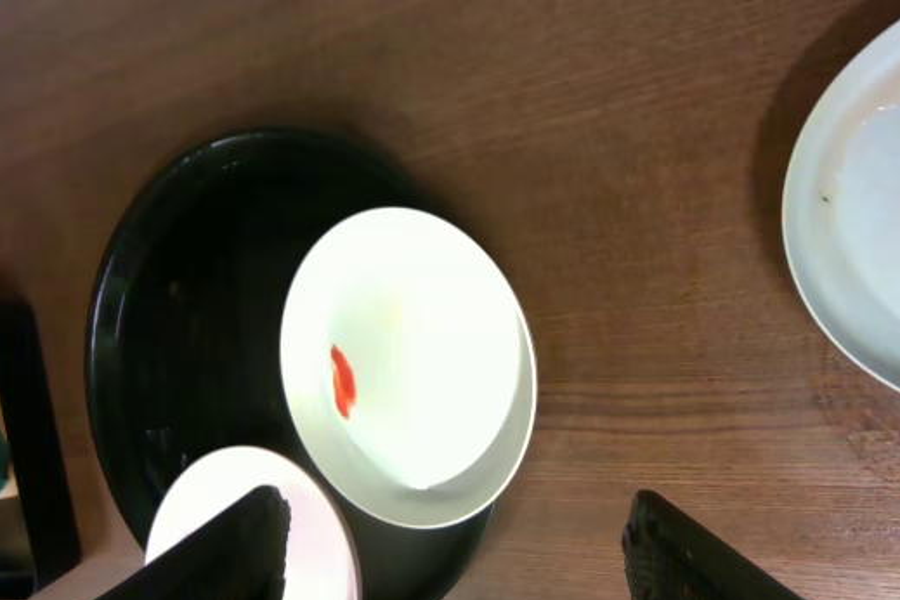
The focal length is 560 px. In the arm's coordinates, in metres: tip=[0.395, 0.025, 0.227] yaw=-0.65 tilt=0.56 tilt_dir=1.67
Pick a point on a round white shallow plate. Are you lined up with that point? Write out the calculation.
Round white shallow plate: at (899, 181)
Where the gripper would land: (621, 361)
Error right in the picture ≈ 0.124 m
Error up in the picture ≈ 0.090 m
Picture right, in the arm's axes = (cos(yaw), sin(yaw)) = (cos(-0.65), sin(-0.65)) = (0.796, -0.605)
Picture up, in the arm's axes = (-sin(yaw), cos(yaw)) = (0.605, 0.796)
Move = error right · picture right + error up · picture up = 0.124 · (0.796, -0.605) + 0.090 · (0.605, 0.796) = (0.153, -0.003) m
New position = tip + move = (0.395, 0.025) + (0.153, -0.003) = (0.548, 0.022) m
Length of the move = √(0.153² + (-0.003)²) = 0.153 m
Lined up (within 0.02 m)? 0.153 ≥ 0.02, so no
